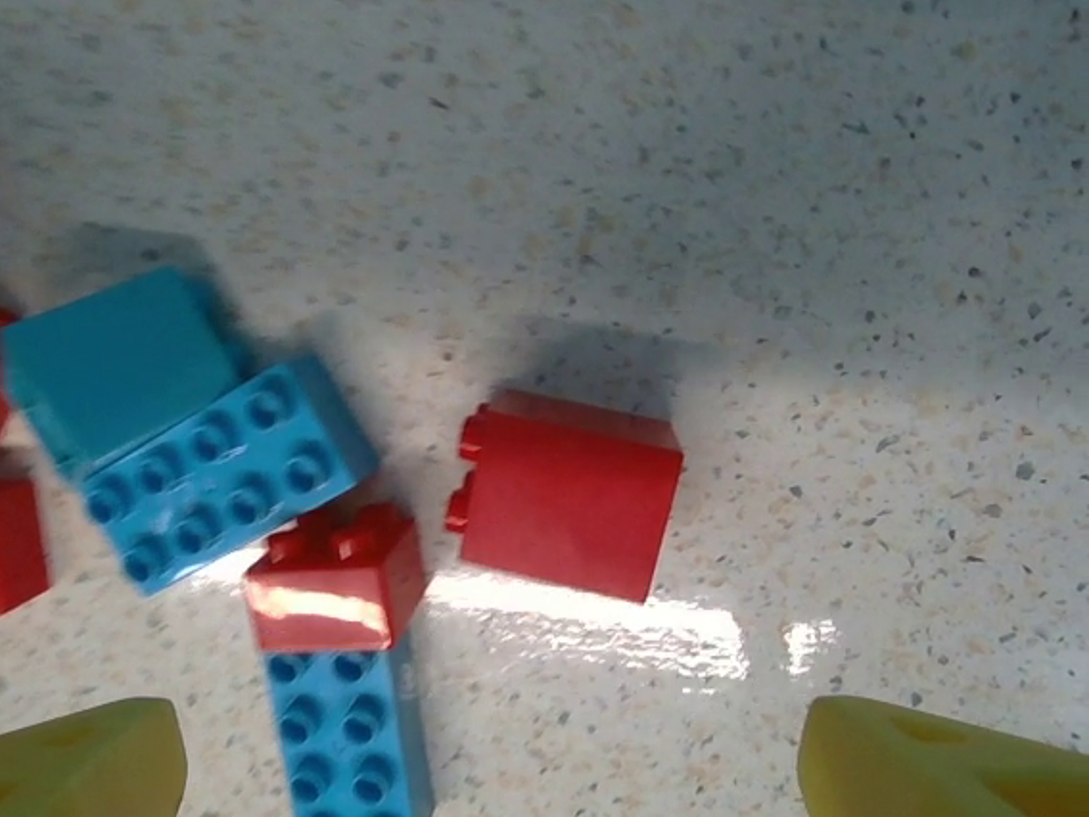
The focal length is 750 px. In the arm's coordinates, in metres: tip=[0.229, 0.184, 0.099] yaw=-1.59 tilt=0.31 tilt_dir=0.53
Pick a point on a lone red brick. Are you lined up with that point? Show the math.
Lone red brick: at (568, 493)
Where the gripper would land: (536, 573)
Gap right in the image ≈ 0.007 m
Gap up in the image ≈ 0.017 m
Image right, in the arm's axes = (cos(yaw), sin(yaw)) = (cos(-1.59), sin(-1.59)) = (-0.019, -1.000)
Image up, in the arm's axes = (-sin(yaw), cos(yaw)) = (1.000, -0.019)
Move = gap right · image right + gap up · image up = 0.007 · (-0.019, -1.000) + 0.017 · (1.000, -0.019) = (0.017, -0.007) m
Goal = tip + move = (0.229, 0.184) + (0.017, -0.007) = (0.246, 0.177) m
Distance to move = √(0.017² + (-0.007)²) = 0.018 m
Lined up (within 0.02 m)? 0.018 < 0.02, so yes
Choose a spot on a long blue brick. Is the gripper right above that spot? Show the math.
Long blue brick: at (346, 746)
Where the gripper would land: (536, 573)
Gap right in the image ≈ -0.047 m
Gap up in the image ≈ -0.051 m
Image right, in the arm's axes = (cos(yaw), sin(yaw)) = (cos(-1.59), sin(-1.59)) = (-0.019, -1.000)
Image up, in the arm's axes = (-sin(yaw), cos(yaw)) = (1.000, -0.019)
Move = gap right · image right + gap up · image up = -0.047 · (-0.019, -1.000) + (-0.051) · (1.000, -0.019) = (-0.050, 0.048) m
Goal = tip + move = (0.229, 0.184) + (-0.050, 0.048) = (0.179, 0.232) m
Distance to move = √((-0.050)² + 0.048²) = 0.069 m
Lined up (within 0.02 m)? 0.069 ≥ 0.02, so no
